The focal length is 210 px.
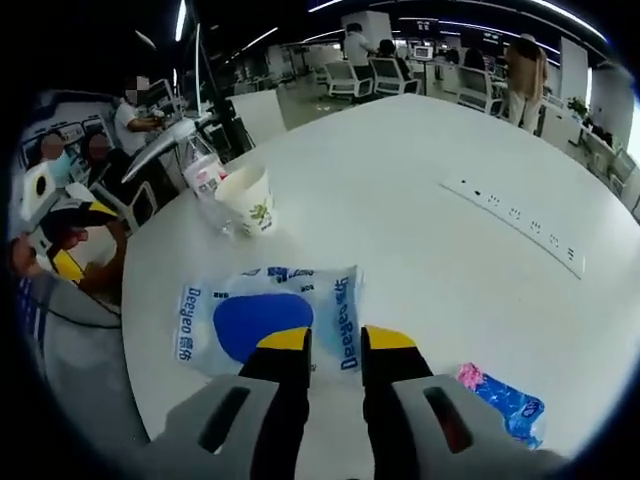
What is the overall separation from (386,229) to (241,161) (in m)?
0.40

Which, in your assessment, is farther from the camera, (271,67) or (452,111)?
(271,67)

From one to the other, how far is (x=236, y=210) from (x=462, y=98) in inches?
105.43

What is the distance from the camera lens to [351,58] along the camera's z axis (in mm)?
2377

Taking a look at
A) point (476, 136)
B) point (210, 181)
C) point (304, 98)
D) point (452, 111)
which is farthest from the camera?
point (304, 98)

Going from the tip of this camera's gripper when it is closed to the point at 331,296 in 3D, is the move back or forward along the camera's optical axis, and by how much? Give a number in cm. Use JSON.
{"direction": "forward", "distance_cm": 6.2}

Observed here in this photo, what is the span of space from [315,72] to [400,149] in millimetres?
5011

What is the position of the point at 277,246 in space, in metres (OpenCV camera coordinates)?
(-0.066, 0.017, 0.259)

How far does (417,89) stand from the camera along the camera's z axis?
2130 mm

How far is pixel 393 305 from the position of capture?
18.5cm

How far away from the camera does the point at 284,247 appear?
0.26m

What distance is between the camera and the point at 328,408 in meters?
0.13

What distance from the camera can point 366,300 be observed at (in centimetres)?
19.4

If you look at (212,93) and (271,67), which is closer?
(212,93)

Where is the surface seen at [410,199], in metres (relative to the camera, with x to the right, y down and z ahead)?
(0.112, -0.046, 0.280)

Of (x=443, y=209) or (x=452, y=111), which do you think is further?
(x=452, y=111)

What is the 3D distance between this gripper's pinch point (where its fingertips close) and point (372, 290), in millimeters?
78

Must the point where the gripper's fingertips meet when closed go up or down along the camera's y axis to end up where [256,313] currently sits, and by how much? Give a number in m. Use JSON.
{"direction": "down", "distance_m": 0.024}

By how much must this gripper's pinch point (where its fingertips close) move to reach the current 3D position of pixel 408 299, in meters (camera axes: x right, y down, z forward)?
(0.063, 0.009, 0.058)

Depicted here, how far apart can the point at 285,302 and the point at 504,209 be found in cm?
32.2

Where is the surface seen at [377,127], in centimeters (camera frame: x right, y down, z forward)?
(11.9, -26.5, 47.9)

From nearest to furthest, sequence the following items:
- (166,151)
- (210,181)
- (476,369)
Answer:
(476,369), (210,181), (166,151)

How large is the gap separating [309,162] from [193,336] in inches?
13.80

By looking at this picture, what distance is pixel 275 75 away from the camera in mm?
4156

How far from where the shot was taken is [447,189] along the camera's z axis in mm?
283

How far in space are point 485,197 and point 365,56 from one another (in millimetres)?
3254

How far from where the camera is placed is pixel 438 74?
351.5 cm
